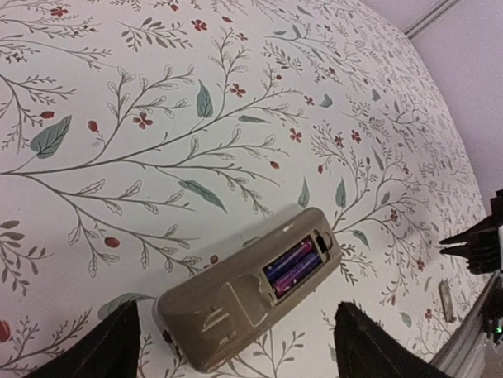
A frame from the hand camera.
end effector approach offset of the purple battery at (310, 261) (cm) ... 6.8
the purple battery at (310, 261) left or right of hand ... right
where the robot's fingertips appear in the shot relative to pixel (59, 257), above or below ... below
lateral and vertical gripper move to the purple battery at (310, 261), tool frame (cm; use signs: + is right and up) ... (4.7, -3.5)
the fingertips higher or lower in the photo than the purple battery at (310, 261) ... lower
